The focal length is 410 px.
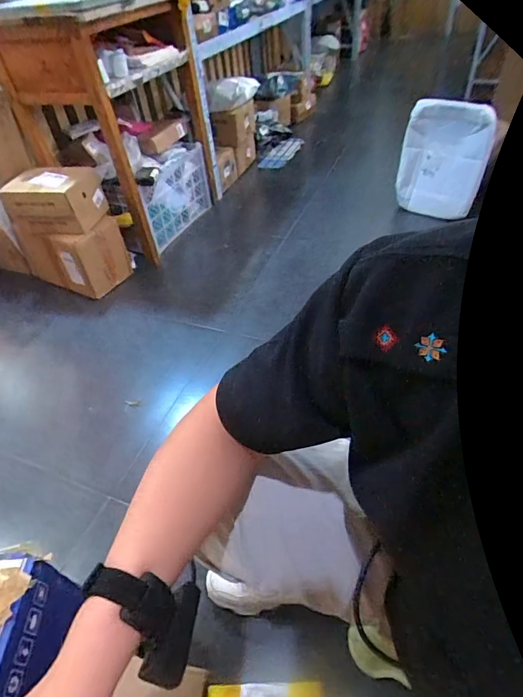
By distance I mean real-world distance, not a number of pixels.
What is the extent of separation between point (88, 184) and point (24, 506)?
109.7 cm

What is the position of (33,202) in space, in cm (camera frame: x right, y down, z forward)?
(-78.3, -50.0, 140.7)

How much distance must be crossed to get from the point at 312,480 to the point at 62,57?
146.7cm

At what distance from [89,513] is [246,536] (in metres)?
0.74

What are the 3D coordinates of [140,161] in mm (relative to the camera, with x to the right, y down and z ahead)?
(-454, -703, 1543)

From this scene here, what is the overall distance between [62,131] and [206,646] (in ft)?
5.53

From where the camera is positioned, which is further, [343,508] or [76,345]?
[76,345]

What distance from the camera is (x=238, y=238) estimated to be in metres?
1.68

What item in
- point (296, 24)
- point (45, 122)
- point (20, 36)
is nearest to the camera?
point (20, 36)

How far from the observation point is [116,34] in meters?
1.38

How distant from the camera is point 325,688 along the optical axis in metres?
0.73

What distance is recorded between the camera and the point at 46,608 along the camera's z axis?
0.64m

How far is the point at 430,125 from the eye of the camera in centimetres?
138.8

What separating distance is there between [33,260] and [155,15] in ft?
3.17

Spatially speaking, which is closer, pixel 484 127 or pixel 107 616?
pixel 107 616

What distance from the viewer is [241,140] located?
1.94 m

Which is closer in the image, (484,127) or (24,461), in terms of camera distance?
(24,461)

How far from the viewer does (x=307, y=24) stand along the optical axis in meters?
2.06

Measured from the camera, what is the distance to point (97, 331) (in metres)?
1.45

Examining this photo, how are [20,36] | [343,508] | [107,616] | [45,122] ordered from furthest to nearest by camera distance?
[45,122] → [20,36] → [343,508] → [107,616]

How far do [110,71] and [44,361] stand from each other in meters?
0.98

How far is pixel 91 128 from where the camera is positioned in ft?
5.25

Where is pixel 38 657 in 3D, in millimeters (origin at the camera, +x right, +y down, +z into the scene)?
(-330, 457, 606)
